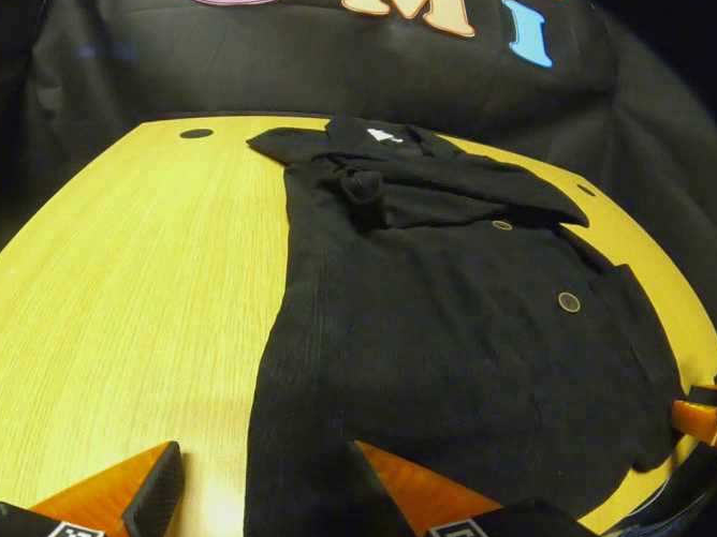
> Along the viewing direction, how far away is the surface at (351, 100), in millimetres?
Roughly 740 millimetres.
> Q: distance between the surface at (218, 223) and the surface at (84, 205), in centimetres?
Roughly 15.9 centimetres.
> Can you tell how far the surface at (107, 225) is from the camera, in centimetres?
Roughly 22.7 centimetres.
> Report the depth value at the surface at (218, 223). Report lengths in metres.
Roughly 0.249 metres.
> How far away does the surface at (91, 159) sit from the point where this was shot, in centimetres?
Roughly 64.6 centimetres.
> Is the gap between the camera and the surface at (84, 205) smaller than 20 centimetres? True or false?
False.
